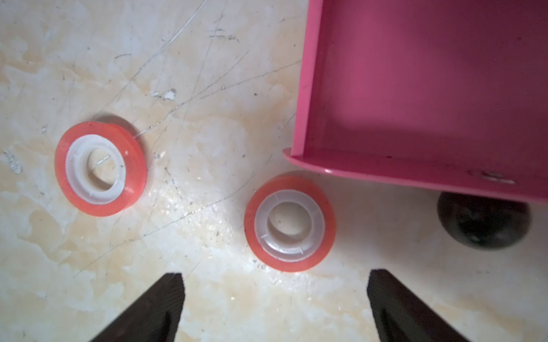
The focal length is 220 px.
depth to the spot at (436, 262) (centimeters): 13.0
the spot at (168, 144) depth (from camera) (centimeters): 13.3
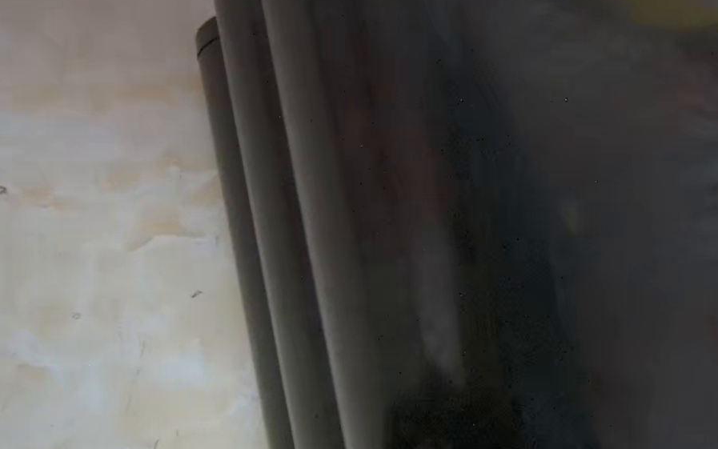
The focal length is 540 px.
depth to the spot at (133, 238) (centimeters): 24.8
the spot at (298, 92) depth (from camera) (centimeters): 11.6
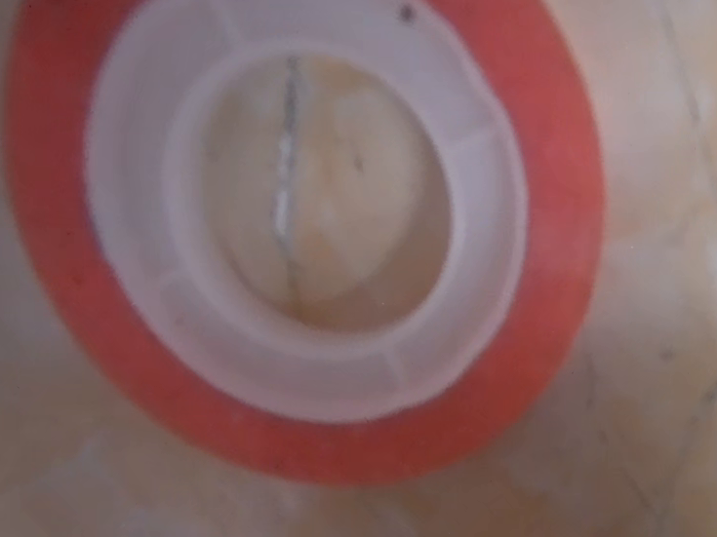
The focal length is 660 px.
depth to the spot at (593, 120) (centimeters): 5.9
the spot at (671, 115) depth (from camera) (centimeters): 6.1
